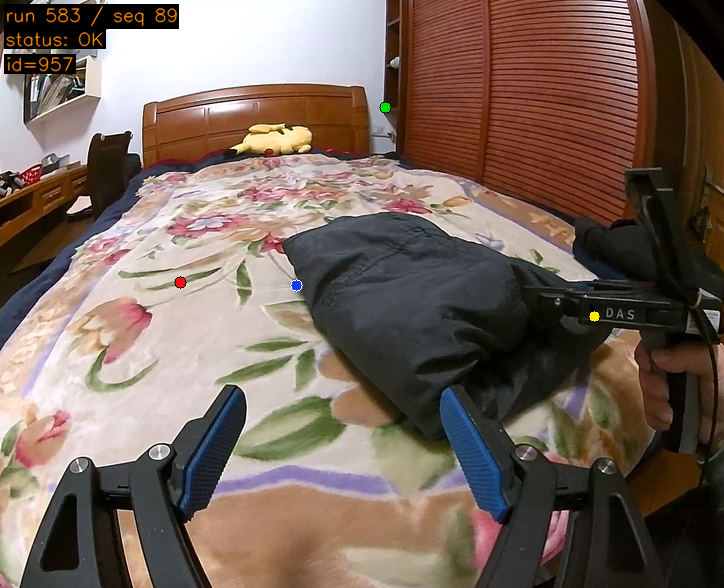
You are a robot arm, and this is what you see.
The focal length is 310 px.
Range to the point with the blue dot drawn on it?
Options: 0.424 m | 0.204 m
0.424 m

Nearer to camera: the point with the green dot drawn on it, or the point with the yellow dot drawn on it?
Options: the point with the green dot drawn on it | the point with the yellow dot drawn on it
the point with the yellow dot drawn on it

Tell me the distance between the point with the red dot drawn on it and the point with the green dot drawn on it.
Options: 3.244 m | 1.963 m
1.963 m

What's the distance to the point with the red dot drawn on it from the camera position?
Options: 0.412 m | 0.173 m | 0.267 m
0.412 m

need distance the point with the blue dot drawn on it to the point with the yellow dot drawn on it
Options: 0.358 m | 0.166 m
0.358 m

